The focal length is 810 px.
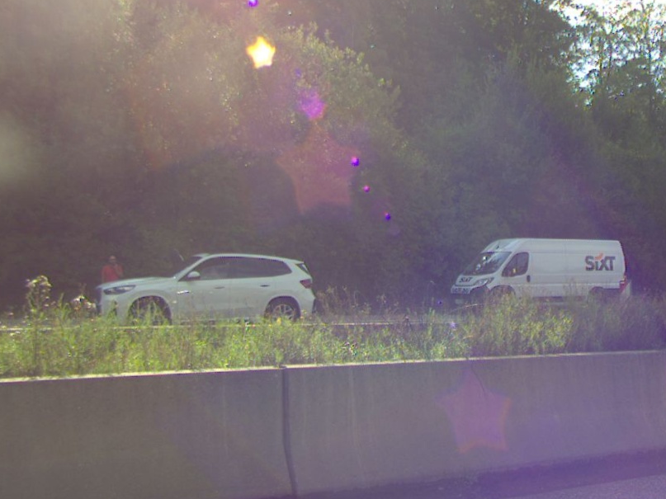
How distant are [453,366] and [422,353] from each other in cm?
29

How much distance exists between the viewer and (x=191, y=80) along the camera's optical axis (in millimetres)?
26768

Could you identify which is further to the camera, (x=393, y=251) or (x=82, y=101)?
(x=393, y=251)

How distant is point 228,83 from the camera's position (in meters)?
26.1

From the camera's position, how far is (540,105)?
33267 millimetres

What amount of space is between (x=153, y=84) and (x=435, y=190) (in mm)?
10917

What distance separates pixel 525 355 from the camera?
6.20 meters

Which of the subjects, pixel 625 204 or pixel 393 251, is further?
pixel 625 204

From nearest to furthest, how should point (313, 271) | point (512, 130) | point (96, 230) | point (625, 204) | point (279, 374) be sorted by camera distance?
1. point (279, 374)
2. point (313, 271)
3. point (96, 230)
4. point (512, 130)
5. point (625, 204)

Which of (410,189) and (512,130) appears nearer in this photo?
(410,189)

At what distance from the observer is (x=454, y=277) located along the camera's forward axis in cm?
2572

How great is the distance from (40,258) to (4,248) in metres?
1.00

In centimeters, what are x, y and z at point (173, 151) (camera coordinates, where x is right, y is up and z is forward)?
(-496, 297, 2651)

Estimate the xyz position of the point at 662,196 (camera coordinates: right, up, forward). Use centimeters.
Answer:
(1555, 239, 3699)

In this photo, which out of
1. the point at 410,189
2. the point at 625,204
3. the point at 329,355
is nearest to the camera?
the point at 329,355

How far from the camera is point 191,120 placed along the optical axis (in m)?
26.2

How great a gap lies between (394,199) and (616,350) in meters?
23.8

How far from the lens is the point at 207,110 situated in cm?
2620

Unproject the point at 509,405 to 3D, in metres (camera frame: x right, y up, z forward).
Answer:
(1.35, -1.14, 6.08)

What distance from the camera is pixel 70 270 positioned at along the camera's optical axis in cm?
2577

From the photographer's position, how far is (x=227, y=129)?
27001mm

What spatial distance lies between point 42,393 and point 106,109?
67.5 ft

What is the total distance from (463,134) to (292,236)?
29.9 feet
